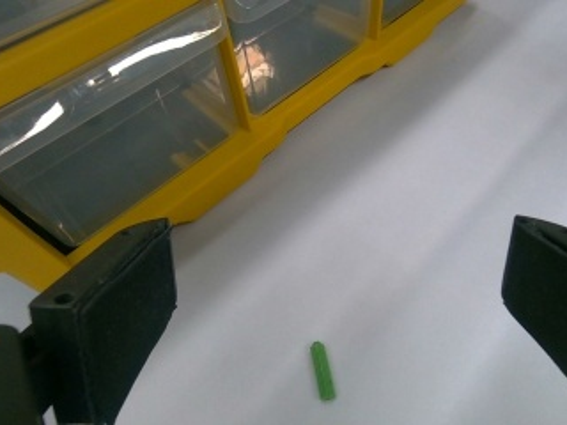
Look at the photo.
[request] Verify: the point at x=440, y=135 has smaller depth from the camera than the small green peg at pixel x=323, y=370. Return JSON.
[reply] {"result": false}
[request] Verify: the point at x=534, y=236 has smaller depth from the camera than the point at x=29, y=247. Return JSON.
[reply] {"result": true}
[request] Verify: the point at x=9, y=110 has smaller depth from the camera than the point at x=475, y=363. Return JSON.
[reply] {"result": true}
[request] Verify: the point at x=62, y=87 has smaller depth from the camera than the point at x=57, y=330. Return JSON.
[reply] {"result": false}
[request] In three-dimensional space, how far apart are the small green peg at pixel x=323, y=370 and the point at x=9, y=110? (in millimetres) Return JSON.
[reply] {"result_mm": 159}
